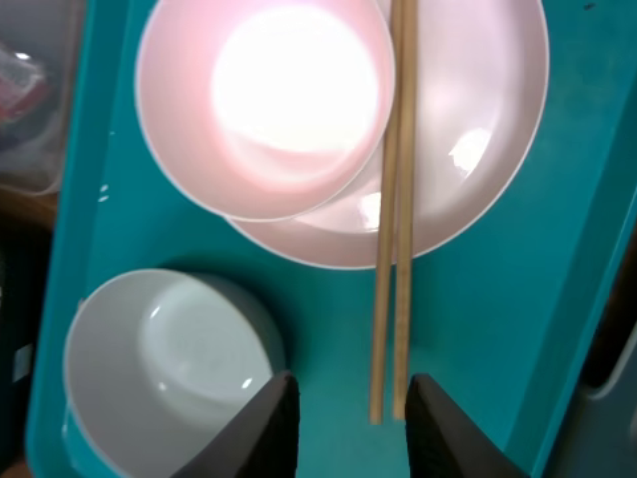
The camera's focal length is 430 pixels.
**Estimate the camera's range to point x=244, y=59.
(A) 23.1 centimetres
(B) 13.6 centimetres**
A

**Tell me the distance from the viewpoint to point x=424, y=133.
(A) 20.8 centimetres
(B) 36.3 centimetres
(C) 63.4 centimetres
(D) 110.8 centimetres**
A

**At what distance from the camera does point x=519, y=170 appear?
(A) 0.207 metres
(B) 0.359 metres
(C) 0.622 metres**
A

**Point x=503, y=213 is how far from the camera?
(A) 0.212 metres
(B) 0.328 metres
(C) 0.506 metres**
A

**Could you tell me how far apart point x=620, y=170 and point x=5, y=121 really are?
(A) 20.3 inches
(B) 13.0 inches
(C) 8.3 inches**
B

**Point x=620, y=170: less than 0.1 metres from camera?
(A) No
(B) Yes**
A

